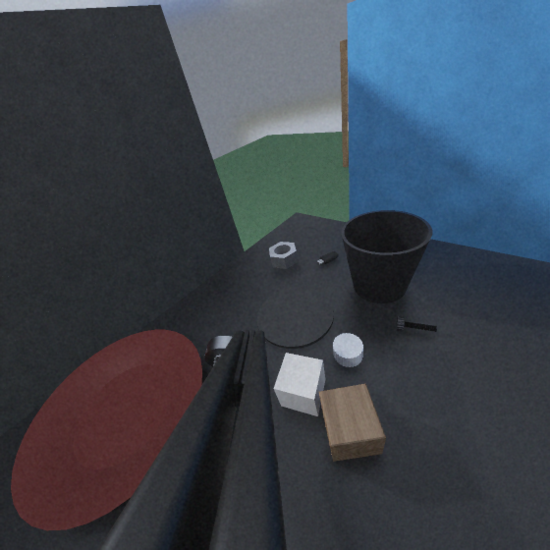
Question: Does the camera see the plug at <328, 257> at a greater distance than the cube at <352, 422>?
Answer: Yes.

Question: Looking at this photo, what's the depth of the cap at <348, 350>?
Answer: 8.9 inches.

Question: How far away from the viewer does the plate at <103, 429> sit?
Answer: 8.9 inches.

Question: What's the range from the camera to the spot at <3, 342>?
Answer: 16.2 inches.

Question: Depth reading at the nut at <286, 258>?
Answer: 13.7 inches.

